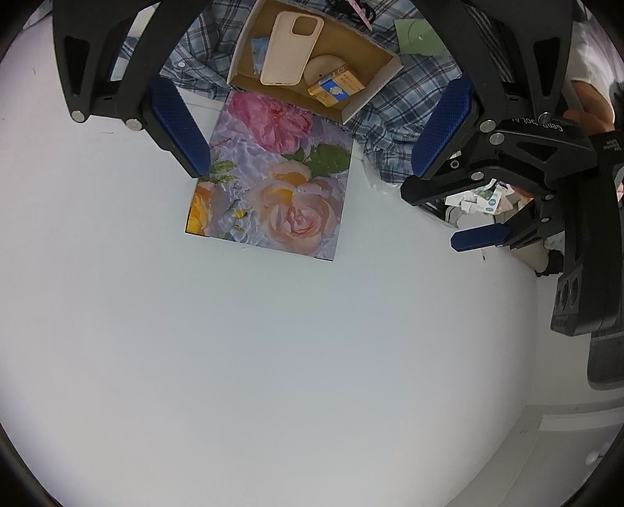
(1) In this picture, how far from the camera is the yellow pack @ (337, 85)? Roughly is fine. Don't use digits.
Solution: thirty-three centimetres
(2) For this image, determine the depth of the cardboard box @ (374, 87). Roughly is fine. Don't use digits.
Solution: thirty-four centimetres
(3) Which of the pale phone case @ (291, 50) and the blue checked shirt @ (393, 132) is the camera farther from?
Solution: the blue checked shirt
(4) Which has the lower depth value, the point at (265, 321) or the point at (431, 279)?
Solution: the point at (265, 321)
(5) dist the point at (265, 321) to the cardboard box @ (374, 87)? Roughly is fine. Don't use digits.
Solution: forty-six centimetres
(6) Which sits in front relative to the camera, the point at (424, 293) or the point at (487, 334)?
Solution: the point at (424, 293)
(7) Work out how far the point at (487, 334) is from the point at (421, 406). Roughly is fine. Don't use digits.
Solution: fifty-four centimetres
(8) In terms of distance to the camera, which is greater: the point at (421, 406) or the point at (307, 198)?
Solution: the point at (421, 406)
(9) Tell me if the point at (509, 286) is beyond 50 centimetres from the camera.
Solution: yes
